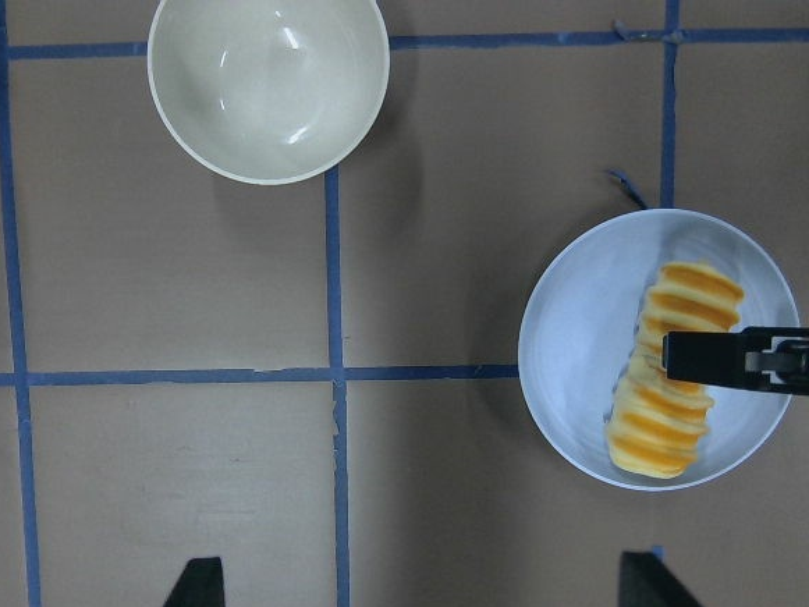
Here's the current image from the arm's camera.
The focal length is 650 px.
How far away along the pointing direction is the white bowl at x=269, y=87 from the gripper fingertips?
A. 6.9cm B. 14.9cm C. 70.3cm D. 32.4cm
D.

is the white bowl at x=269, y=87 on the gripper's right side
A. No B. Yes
A.

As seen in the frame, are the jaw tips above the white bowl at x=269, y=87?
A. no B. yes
A.

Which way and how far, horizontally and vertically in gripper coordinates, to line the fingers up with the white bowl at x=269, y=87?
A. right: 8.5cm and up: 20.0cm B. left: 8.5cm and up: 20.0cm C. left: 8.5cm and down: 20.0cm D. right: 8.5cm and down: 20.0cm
B.

